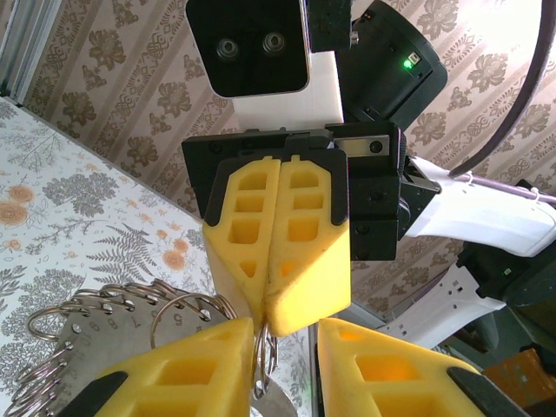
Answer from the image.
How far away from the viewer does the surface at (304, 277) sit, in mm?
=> 98
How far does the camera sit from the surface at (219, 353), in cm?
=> 7.1
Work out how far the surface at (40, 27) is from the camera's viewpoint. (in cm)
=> 58.1
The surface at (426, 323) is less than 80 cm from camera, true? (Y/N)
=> Y.
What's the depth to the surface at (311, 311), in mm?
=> 104
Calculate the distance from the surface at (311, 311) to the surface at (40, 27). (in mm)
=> 728
